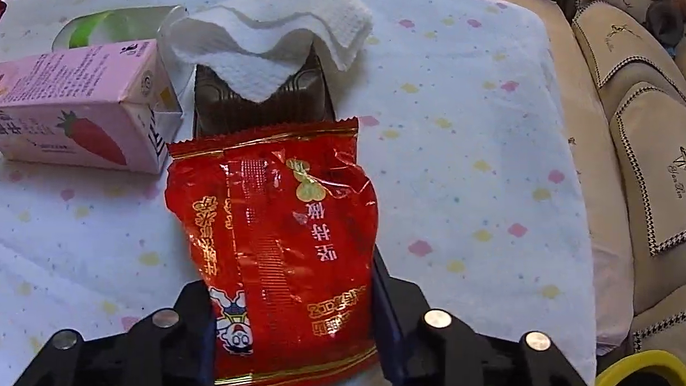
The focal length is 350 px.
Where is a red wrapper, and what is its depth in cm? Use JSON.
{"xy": [276, 208], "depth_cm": 10.8}
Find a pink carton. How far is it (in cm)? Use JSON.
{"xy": [101, 106], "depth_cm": 11.4}
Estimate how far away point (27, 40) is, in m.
0.232
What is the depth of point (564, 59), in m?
1.137
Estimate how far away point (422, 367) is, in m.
0.064
